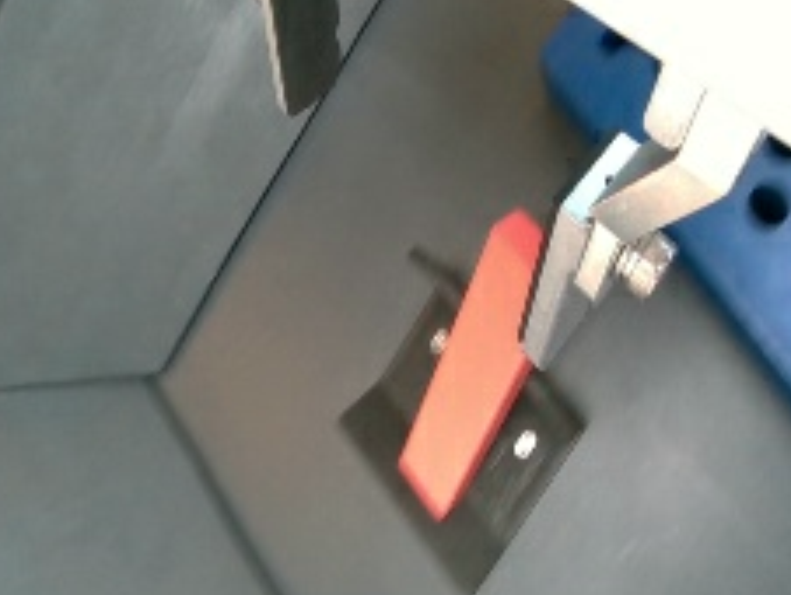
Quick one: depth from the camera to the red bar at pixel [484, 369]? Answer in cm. The z-distance from the camera to the red bar at pixel [484, 369] is 28.6 centimeters.
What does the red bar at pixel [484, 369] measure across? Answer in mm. The span of the red bar at pixel [484, 369] from edge to edge is 44 millimeters.
